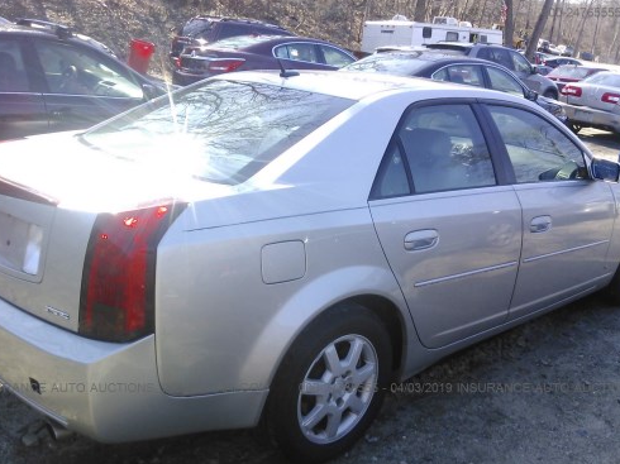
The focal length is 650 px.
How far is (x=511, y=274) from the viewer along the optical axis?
3.48m

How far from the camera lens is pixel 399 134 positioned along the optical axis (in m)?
3.00

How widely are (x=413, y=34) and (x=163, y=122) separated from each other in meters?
17.4

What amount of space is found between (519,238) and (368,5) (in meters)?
28.8

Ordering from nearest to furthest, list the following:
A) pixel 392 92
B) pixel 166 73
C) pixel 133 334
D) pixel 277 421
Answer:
1. pixel 133 334
2. pixel 277 421
3. pixel 392 92
4. pixel 166 73

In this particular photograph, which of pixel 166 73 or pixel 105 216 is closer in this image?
pixel 105 216

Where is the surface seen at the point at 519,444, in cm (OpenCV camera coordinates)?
(99, 101, 312)

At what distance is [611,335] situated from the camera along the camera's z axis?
442 cm

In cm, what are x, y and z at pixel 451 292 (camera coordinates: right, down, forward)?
(67, 29, 313)

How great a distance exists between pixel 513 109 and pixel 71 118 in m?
3.62

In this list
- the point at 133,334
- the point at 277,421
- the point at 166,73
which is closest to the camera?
the point at 133,334

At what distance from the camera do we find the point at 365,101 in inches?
117

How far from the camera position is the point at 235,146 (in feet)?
9.14

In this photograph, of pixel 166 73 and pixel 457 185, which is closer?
pixel 457 185

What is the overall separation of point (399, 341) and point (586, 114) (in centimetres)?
1233

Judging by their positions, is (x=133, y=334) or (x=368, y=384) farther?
(x=368, y=384)

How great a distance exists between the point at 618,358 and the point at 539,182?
50.9 inches

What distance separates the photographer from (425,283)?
2.97m

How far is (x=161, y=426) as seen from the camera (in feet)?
7.64

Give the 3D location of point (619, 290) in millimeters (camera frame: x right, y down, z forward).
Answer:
(2227, 420, 4751)

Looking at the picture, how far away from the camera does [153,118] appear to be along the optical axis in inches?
131

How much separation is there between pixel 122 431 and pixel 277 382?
1.98 feet

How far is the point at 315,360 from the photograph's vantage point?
102 inches
